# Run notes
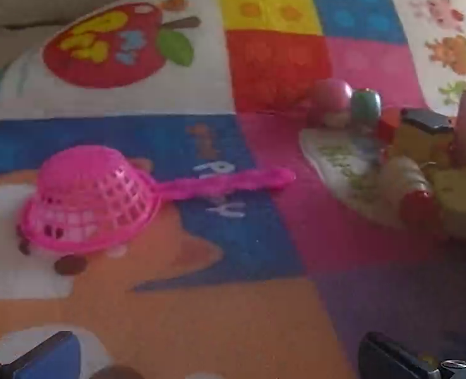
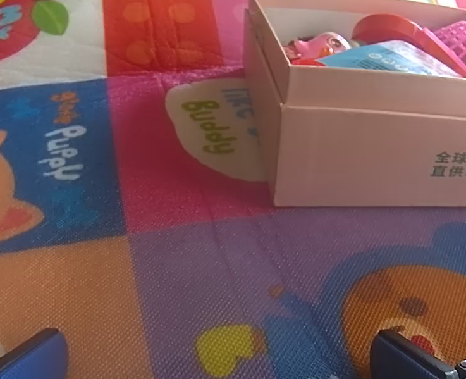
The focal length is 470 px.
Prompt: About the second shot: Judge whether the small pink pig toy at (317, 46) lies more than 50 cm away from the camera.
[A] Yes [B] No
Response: [B] No

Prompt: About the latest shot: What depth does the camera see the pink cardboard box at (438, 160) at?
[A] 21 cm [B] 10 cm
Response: [A] 21 cm

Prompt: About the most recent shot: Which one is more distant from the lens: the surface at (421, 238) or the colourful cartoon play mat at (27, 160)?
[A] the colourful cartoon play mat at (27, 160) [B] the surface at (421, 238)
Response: [A] the colourful cartoon play mat at (27, 160)

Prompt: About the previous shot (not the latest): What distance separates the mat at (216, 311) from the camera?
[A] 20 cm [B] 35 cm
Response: [A] 20 cm

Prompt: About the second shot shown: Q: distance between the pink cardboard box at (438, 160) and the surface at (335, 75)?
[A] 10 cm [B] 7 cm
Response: [B] 7 cm

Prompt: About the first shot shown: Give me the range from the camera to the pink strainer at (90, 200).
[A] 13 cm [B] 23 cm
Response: [B] 23 cm

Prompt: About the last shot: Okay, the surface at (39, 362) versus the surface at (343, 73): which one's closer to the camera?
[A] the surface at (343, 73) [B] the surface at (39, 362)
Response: [B] the surface at (39, 362)

